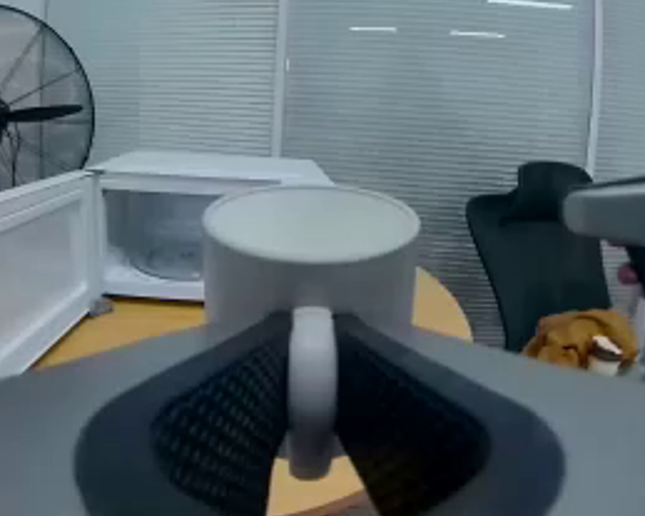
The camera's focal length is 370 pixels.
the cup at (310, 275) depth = 12 cm.
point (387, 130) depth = 118 cm.
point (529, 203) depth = 100 cm.
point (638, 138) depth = 109 cm.
